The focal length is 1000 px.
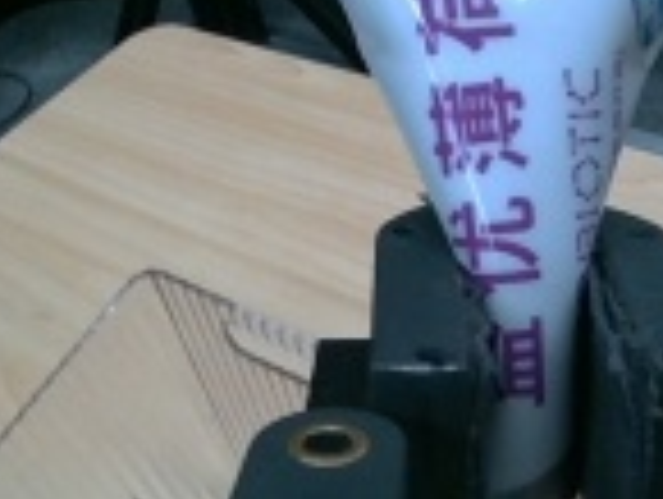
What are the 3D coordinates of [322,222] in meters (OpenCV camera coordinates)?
(-0.003, -0.013, 0.473)

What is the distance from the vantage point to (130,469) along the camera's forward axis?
31.8cm

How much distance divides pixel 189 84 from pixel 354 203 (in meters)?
0.15

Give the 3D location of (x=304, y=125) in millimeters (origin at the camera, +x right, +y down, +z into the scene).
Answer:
(-13, -65, 527)

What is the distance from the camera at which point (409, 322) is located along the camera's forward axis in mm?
82

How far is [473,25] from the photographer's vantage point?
8.0cm

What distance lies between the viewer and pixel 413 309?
0.08m

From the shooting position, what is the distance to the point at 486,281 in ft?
0.29

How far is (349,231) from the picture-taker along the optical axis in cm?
46.4

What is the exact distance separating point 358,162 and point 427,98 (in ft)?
1.36

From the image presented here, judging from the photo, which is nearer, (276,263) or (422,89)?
(422,89)

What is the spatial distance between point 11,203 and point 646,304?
0.49m

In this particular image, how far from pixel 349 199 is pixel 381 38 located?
39.6 cm

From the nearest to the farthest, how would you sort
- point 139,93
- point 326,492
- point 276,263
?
1. point 326,492
2. point 276,263
3. point 139,93

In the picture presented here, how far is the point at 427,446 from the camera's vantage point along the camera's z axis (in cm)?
7.7

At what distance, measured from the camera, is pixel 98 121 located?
0.57 m

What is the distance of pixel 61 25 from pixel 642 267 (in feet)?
6.51

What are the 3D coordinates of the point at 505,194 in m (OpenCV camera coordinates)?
(0.015, -0.005, 0.085)

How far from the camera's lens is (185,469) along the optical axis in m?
0.34

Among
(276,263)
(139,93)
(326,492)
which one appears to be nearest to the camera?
(326,492)

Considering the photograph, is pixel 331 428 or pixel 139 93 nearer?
pixel 331 428

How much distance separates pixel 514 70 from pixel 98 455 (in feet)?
0.83
